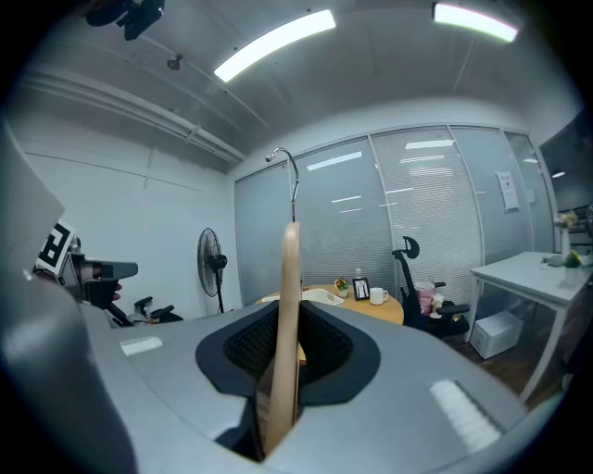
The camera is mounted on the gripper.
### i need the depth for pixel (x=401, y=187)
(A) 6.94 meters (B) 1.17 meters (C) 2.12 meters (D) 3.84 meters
B

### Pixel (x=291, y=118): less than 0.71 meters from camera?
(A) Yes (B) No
B

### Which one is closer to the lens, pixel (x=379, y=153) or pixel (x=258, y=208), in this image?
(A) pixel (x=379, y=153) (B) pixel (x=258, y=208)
A

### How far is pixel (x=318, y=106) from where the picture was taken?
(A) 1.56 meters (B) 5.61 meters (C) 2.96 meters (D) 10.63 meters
A

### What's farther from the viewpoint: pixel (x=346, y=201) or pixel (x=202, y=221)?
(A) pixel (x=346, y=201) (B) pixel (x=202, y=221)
B

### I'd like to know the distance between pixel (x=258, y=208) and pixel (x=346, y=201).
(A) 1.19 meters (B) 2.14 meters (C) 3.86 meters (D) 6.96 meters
A

